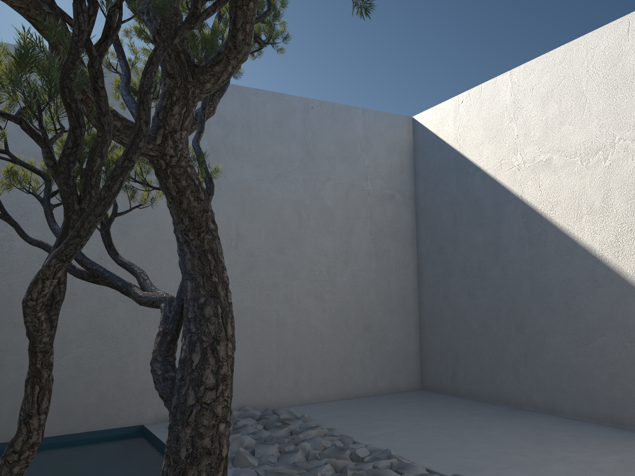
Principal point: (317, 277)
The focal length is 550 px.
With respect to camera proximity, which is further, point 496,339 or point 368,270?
point 368,270

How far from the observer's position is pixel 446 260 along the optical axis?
5.15 metres

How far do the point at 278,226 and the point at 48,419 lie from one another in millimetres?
2307

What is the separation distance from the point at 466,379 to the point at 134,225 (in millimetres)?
3121

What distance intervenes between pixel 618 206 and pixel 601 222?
156mm

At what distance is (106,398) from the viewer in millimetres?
4029

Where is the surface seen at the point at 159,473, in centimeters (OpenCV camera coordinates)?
(-89, 110, 309)

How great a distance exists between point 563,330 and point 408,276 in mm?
1713

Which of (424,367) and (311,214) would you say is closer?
(311,214)

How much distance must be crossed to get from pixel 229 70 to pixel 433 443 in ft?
9.01

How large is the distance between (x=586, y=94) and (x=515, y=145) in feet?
2.20

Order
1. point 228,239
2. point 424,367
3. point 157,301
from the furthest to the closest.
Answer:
point 424,367 → point 228,239 → point 157,301

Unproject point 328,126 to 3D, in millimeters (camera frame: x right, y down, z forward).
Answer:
(101, -1401, 5087)

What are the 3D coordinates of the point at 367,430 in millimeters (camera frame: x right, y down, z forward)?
(344, 1054, 3784)

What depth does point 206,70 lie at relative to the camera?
132 cm

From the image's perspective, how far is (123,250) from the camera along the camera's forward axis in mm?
4138

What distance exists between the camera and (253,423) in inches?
159

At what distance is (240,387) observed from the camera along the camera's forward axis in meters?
4.54

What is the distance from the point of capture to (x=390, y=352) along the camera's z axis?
209 inches

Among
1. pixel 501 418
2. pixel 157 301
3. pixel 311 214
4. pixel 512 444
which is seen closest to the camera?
pixel 157 301

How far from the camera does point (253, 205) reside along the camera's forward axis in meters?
4.68

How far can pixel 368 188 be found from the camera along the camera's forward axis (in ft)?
17.3

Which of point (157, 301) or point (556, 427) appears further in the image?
point (556, 427)
